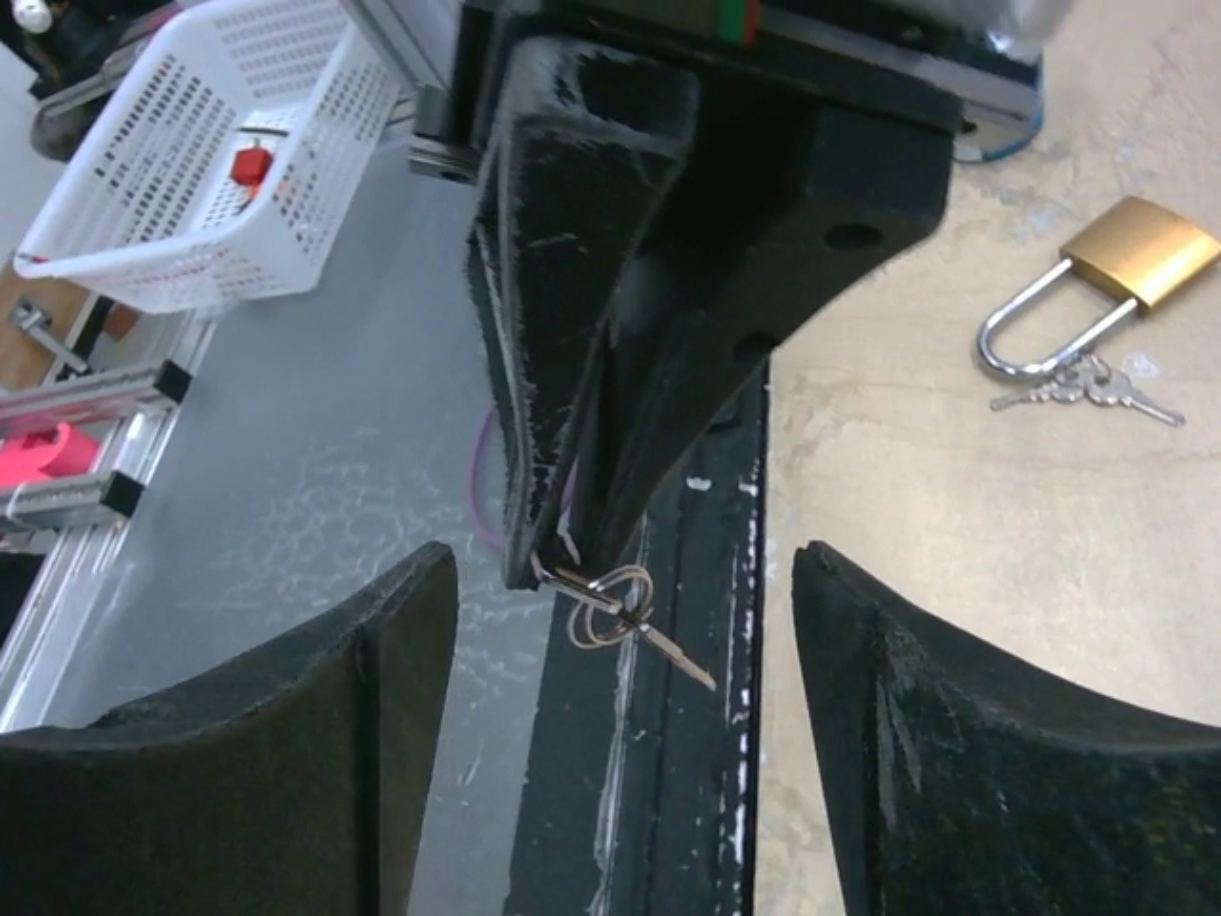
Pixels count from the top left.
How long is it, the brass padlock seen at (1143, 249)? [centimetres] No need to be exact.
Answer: 11
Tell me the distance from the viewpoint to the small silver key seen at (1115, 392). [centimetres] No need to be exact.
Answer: 39
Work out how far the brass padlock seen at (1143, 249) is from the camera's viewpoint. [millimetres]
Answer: 401
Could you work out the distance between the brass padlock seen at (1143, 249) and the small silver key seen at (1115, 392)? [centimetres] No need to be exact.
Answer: 8
